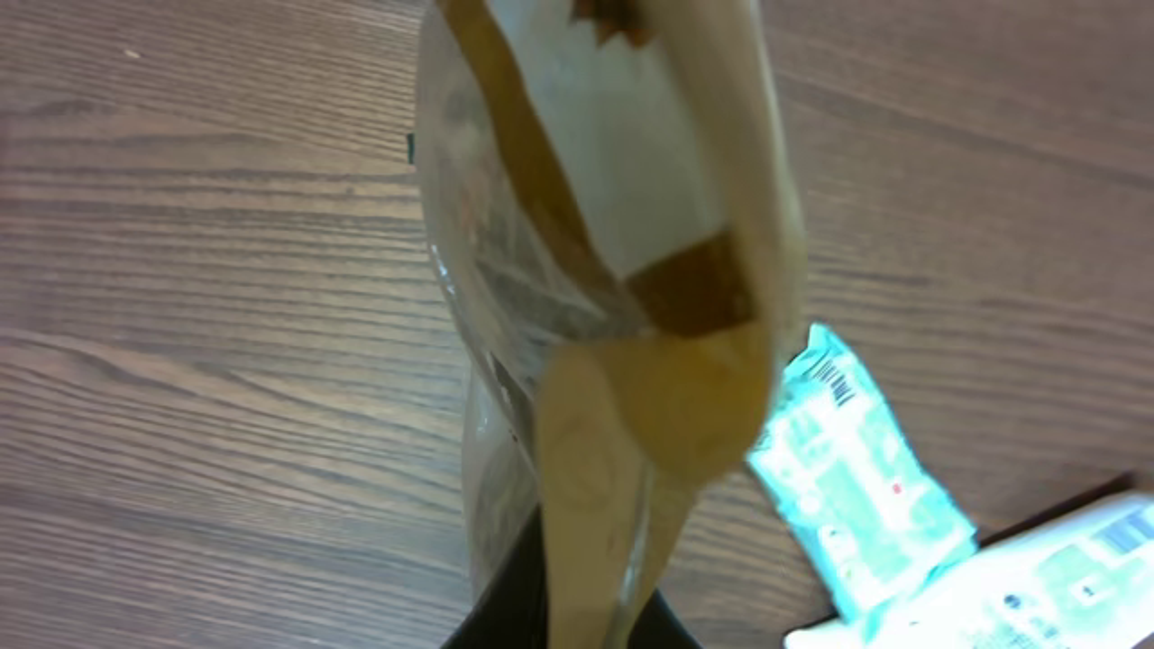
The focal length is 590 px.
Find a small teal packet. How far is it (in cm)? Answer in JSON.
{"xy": [884, 530], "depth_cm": 27.6}
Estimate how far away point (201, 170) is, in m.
0.299
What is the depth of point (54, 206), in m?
0.292
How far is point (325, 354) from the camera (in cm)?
29.1
